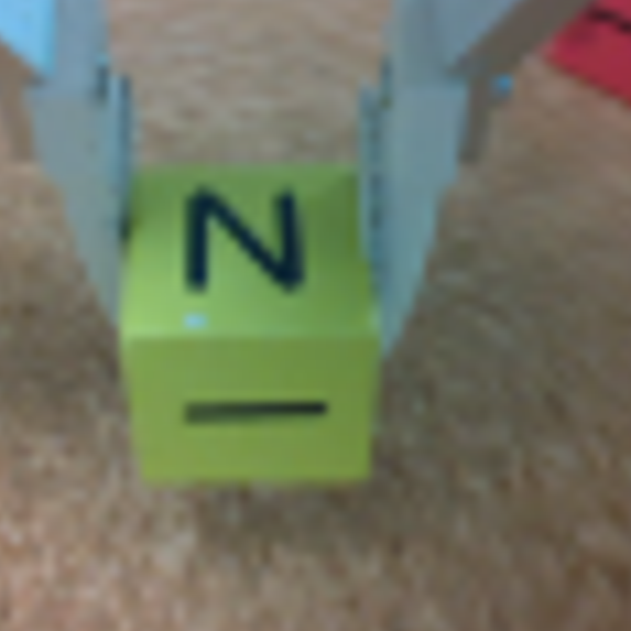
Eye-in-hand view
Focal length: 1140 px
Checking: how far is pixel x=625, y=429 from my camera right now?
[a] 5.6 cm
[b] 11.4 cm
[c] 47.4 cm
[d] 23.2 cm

d

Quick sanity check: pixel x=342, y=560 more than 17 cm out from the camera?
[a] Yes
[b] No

a

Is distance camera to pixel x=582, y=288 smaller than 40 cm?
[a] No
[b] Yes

b

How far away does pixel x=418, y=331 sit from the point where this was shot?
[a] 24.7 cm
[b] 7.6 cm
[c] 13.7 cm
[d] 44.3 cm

a

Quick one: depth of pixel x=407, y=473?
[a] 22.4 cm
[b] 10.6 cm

a

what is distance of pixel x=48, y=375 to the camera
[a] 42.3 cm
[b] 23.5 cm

b

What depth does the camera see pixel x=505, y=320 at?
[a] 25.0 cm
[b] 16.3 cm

a

